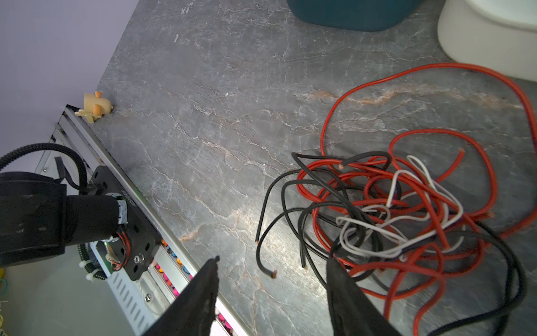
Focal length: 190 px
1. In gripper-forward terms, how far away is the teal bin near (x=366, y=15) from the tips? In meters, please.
0.151
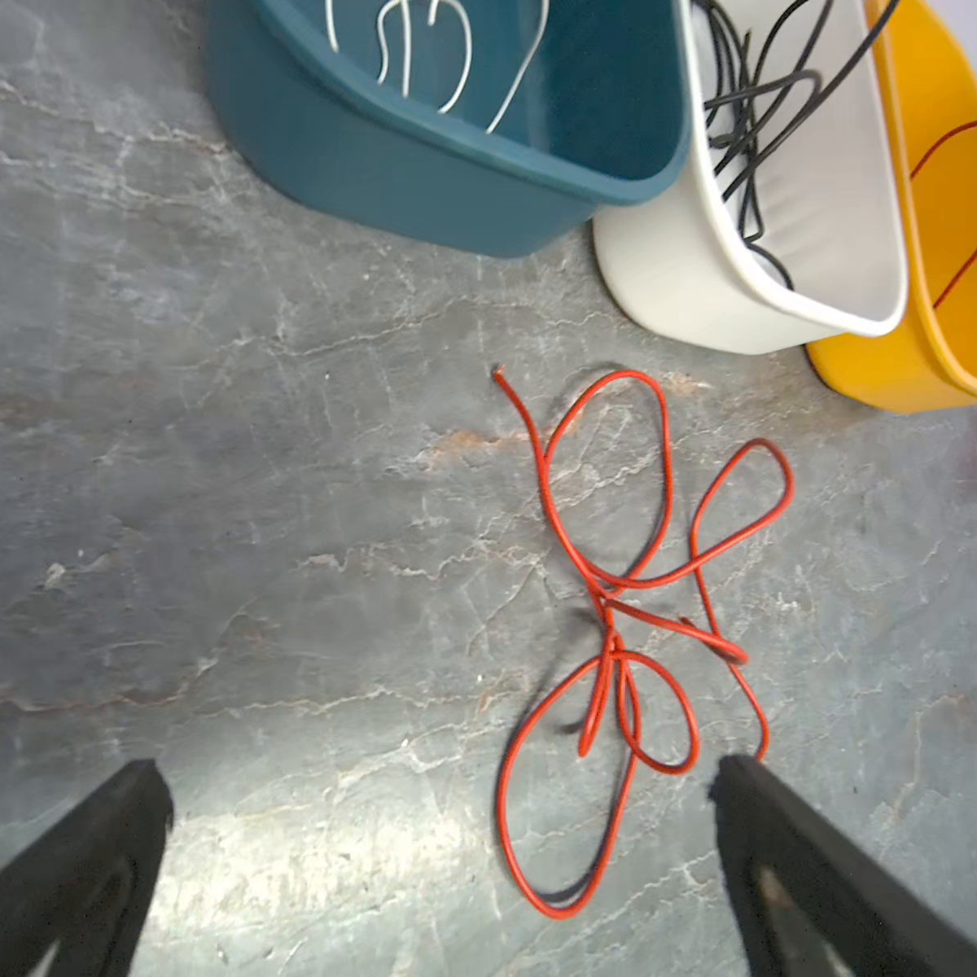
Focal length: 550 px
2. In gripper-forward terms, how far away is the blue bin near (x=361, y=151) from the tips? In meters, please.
0.109
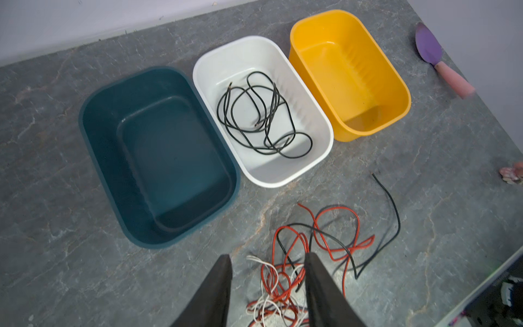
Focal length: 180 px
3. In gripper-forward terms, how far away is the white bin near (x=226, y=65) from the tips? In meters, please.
0.324
